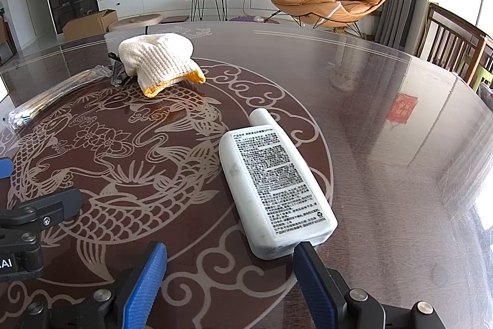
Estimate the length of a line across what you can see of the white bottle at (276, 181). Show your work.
True size ~ 4.8 cm
Endpoints: (234, 202), (308, 167)
Apparent size = sqrt((308 - 234)**2 + (202 - 167)**2) = 82 px
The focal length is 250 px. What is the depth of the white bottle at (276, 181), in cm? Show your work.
Distance = focal length * true size / apparent size = 250 * 4.8 / 82 = 14.6 cm
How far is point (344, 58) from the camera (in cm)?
29.7
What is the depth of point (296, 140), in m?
0.180
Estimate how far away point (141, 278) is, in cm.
8.7
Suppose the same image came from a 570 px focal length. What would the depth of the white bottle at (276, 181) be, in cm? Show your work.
Distance = focal length * true size / apparent size = 570 * 4.8 / 82 = 33.4 cm
